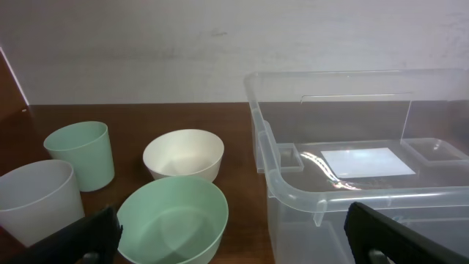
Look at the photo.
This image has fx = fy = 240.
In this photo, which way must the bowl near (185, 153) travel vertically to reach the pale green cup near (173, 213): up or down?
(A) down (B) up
(A)
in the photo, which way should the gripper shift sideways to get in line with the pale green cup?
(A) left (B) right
(A)
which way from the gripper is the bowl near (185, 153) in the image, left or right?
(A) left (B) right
(A)
